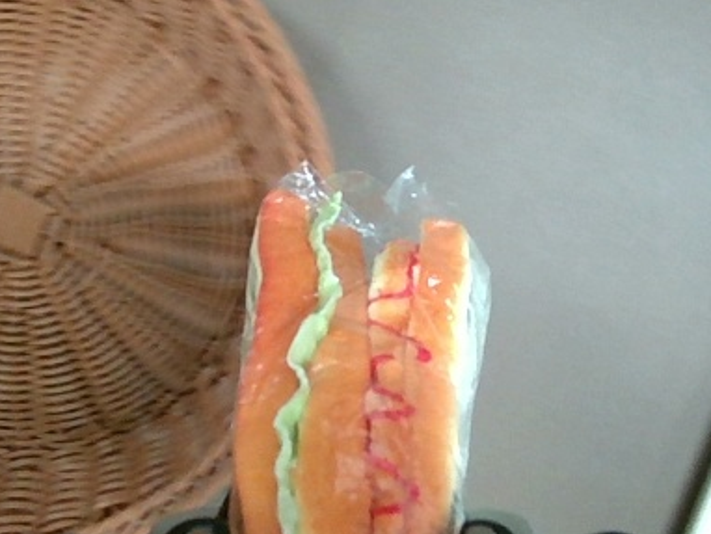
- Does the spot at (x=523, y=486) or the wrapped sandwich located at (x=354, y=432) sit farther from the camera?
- The spot at (x=523, y=486) is more distant.
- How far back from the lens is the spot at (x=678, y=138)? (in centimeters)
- That's 35.3 cm.
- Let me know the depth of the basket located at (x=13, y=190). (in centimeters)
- Estimated at 33.7 cm.
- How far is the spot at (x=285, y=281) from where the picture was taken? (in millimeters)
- Depth: 131 mm.
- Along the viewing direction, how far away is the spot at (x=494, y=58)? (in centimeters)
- Somewhere near 34.6 cm.
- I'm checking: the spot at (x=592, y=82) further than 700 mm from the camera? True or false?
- False.
